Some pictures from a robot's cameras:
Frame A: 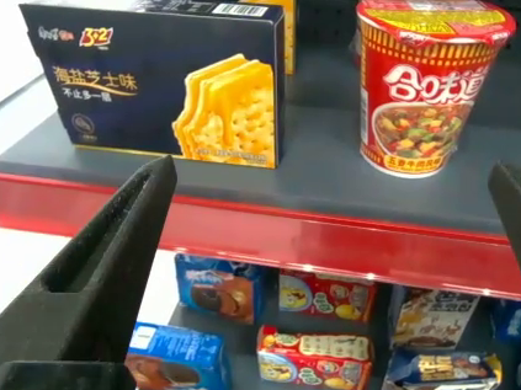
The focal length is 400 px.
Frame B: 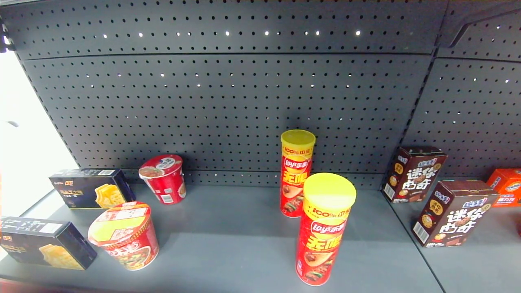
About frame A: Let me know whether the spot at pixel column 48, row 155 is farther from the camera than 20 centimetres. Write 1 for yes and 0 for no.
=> 1
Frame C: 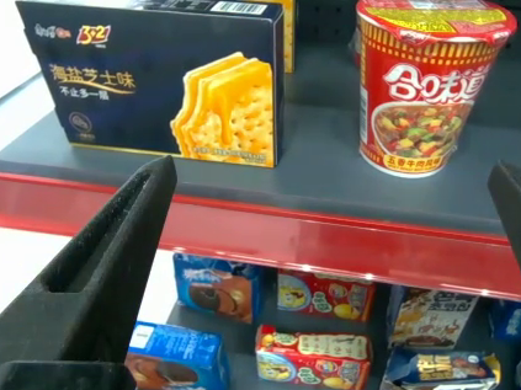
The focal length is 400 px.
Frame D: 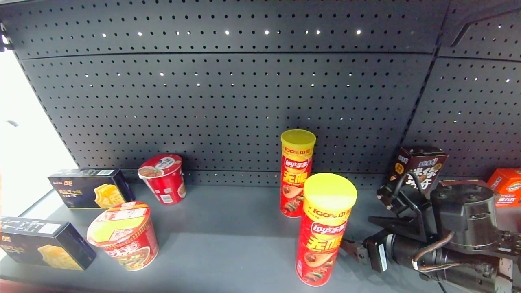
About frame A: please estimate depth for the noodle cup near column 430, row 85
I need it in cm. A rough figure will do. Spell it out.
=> Twenty-seven centimetres.
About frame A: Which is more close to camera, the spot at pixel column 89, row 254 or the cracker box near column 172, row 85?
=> The spot at pixel column 89, row 254.
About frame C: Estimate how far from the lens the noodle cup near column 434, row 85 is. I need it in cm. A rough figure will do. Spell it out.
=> Twenty-seven centimetres.
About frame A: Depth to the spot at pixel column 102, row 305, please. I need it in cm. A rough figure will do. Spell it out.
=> Eight centimetres.
